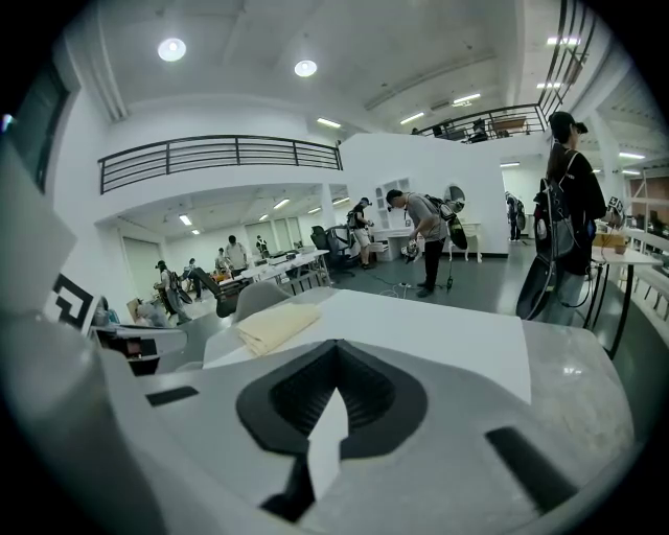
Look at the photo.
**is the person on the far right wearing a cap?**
Yes, they have a dark cap on.

**Depth reading at point x=456, y=140, in centimetres?**
328 centimetres

**Point x=451, y=318 or point x=441, y=358, which one's closer?**
Point x=441, y=358

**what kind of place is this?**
It's a large white indoor workspace with desks, people and an upper level.

**How far off is the pants near x=277, y=325 from whoever took this picture, in centimetres?**
53 centimetres

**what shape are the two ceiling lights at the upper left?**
Round

